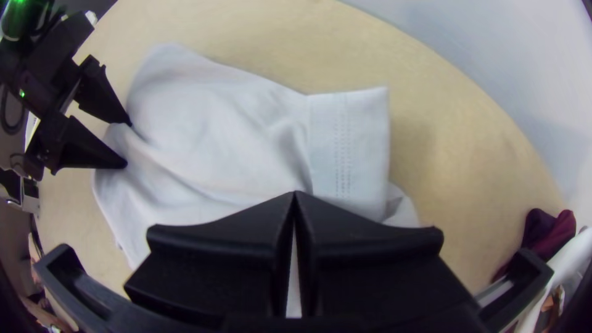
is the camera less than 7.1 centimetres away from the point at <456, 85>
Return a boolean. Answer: False
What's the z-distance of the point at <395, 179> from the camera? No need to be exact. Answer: It's 15 centimetres away.
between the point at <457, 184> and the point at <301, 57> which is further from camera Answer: I think the point at <301, 57>.
